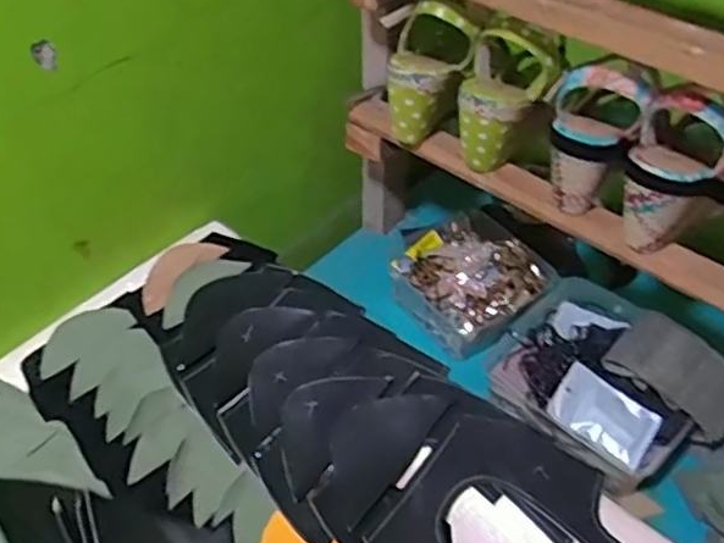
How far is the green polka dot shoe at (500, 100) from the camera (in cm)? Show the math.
Opposite edges: (536, 38), (468, 167)
Physical size parallel to the image plane ≈ 13.8 cm
Size in pixels = sqrt((536 - 468)^2 + (167 - 38)^2) = 146 px
Focal length ≈ 740 px
Distance = focal length * physical size / size in pixels = 740 * 13.8 / 146 = 69.9 cm
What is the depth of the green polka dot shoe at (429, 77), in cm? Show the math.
Opposite edges: (451, 5), (399, 143)
Physical size parallel to the image plane ≈ 14.6 cm
Size in pixels = sqrt((451 - 399)^2 + (143 - 5)^2) = 147 px
Distance = focal length * physical size / size in pixels = 740 * 14.6 / 147 = 73.5 cm
